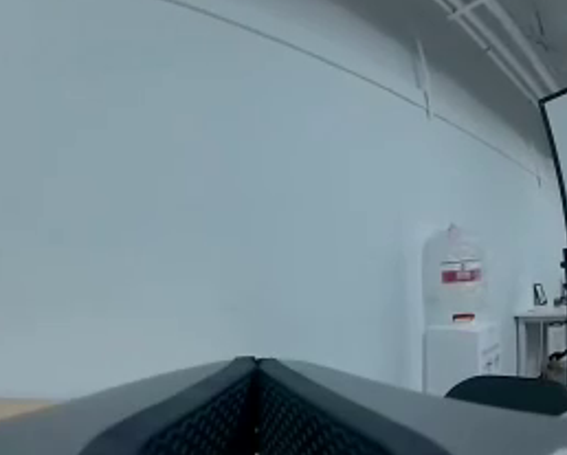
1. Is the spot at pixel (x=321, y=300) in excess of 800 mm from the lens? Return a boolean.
true
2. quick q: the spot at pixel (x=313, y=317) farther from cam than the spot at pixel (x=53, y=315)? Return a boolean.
true
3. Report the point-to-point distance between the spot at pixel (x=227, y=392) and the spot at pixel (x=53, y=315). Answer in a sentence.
It's about 848 mm.
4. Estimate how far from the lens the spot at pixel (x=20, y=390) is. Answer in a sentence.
I'd estimate 629 mm.
